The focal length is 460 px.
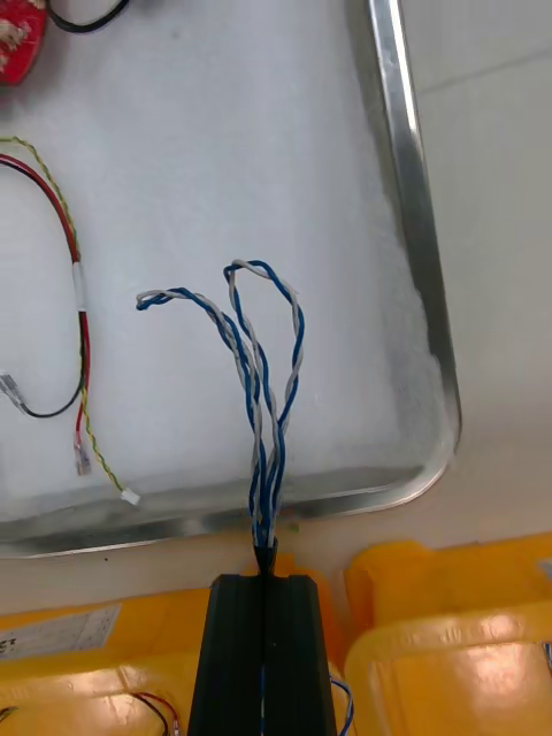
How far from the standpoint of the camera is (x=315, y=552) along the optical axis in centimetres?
24.7

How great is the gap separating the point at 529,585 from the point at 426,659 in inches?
3.56

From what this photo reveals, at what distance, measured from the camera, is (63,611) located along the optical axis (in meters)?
0.265

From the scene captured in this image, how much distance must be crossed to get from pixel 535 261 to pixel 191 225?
15.9cm

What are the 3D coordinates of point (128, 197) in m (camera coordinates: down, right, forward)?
(-0.080, -0.065, 0.213)

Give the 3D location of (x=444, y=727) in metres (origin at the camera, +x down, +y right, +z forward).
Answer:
(0.205, 0.102, 0.256)

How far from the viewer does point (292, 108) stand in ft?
0.652

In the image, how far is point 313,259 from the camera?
21.0 centimetres

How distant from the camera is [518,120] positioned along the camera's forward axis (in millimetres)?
195

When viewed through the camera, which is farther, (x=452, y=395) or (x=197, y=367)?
(x=197, y=367)

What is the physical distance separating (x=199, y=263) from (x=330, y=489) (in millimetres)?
121

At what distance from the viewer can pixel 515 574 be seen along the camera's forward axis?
8.06 inches

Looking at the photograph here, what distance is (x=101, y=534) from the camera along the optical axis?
0.219m

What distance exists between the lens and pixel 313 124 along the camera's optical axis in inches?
7.85

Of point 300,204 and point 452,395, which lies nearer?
point 452,395

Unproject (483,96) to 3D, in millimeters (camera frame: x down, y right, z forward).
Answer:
(-118, 94, 194)

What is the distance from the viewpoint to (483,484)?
229 mm

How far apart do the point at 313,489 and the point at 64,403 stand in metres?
0.133

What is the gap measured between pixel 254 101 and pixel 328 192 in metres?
0.051

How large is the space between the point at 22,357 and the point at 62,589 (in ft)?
0.470

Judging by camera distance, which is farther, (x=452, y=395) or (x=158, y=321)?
(x=158, y=321)
